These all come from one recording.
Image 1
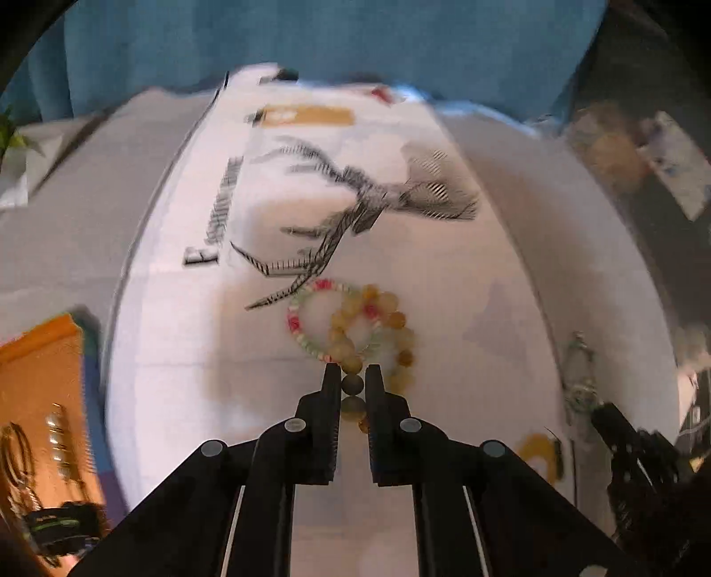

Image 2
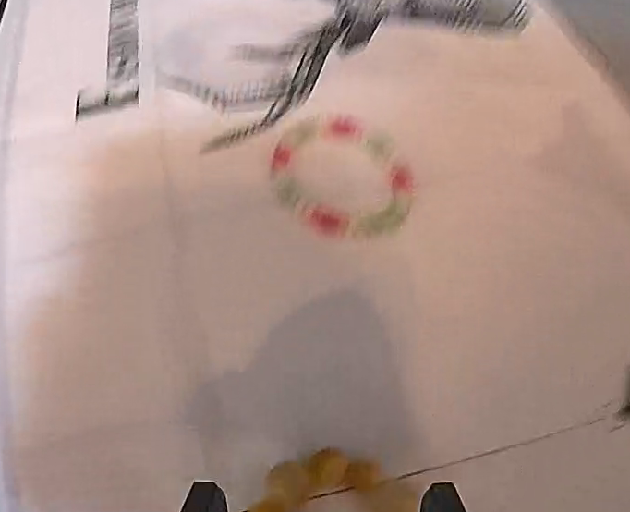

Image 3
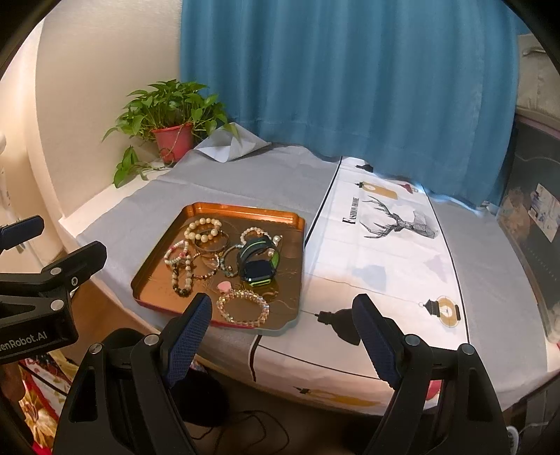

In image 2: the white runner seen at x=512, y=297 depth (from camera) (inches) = 7
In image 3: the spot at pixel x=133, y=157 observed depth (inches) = 22
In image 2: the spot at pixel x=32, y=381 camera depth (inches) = 6
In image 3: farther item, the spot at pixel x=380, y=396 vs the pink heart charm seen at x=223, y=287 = pink heart charm seen at x=223, y=287
